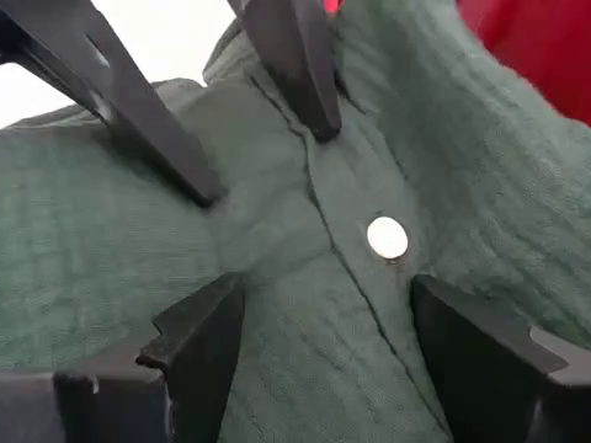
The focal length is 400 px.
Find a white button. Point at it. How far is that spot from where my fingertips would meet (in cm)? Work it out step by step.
Where the fingertips would meet: pixel (327, 291), depth ≈ 10.9 cm
White button: pixel (387, 235), depth ≈ 11.5 cm
Ahead = object depth − fingertip depth = 11.5 − 10.9 = 0.6 cm
Right of the fingertips ≈ 1.8 cm
Down from the fingertips ≈ -1.5 cm
Total distance = √(ahead² + right² + down²) = √(0.6² + 1.8² + (-1.5)²) = 2.4 cm
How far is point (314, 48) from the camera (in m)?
0.129
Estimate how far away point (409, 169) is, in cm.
12.3
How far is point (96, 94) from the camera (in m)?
0.103
